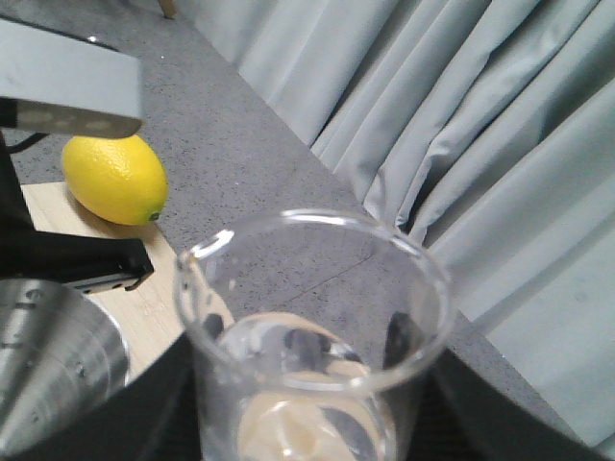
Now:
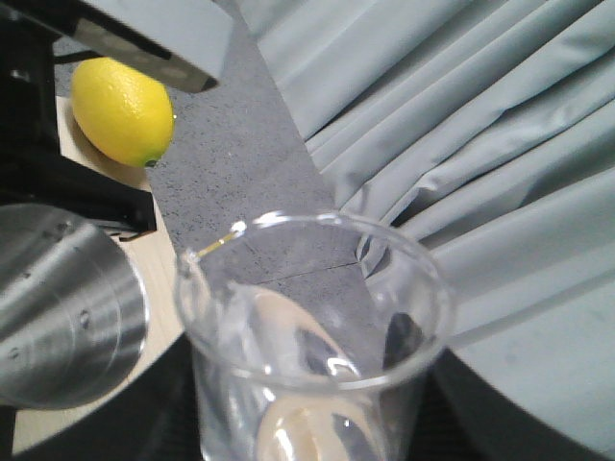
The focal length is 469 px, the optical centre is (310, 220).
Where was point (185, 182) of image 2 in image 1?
[200, 223]
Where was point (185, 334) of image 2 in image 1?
on the gripper
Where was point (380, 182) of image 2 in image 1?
[392, 163]
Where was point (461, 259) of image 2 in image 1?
[497, 213]
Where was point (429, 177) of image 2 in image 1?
[437, 142]
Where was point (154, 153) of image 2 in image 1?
[154, 206]
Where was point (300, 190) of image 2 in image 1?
[317, 195]
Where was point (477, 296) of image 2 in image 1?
[525, 245]
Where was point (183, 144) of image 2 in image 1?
[188, 188]
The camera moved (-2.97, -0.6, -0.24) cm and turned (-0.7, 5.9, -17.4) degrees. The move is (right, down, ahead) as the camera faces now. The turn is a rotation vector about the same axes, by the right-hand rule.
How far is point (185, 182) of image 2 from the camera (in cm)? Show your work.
Match in image 1: (200, 223)
Lens distortion: small
Without the rotation = (200, 223) rotated by (0.7, -5.9, 17.4) degrees = (153, 176)
Disparity in x = 153 − 185 = -32 px
Pixels from centre = 153 − 310 = -157 px
Depth = (focal length × move right − pixels from centre × move ahead) ÷ disparity = (469 × (-2.97) − (-157) × (-0.24)) ÷ (-32) = (-1392.93 − 37.68) ÷ (-32) = -1430.61 ÷ (-32) = 44.7 cm
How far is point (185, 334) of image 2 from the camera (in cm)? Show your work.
Match in image 1: it moves with the camera, so can't triangulate
Depth by eye ≈ 10.1 cm
